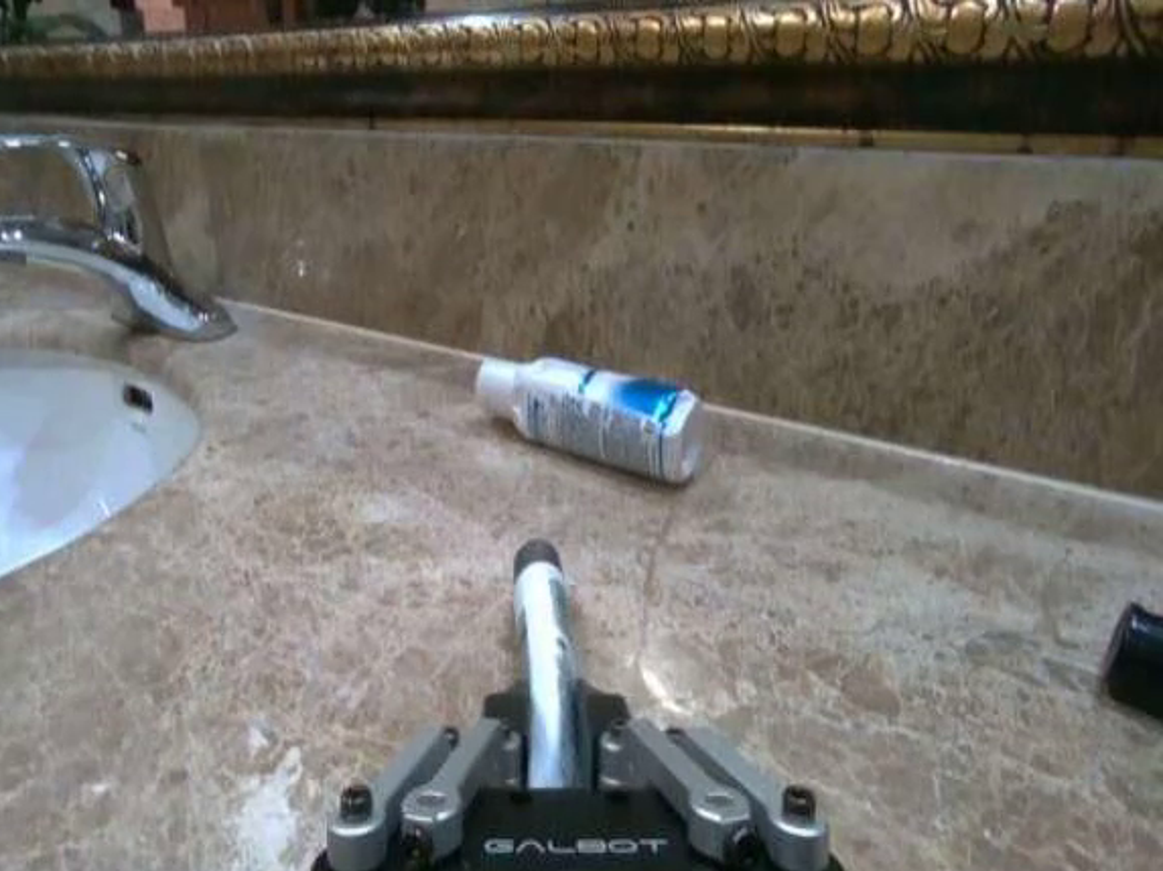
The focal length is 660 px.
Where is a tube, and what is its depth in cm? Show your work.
Pixel: (591, 413)
Opposite edges: (477, 375), (703, 444)
Size in the image = √((703 − 477)² + (444 − 375)²) = 236 px
True size ≈ 14.2 cm
Distance from the camera = focal length × true size ÷ size in the image = 660 × 14.2 ÷ 236 = 39.7 cm
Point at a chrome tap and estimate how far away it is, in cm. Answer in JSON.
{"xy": [92, 244], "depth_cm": 53.2}
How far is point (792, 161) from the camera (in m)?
0.371
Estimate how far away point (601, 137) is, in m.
0.422
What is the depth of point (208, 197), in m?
0.627
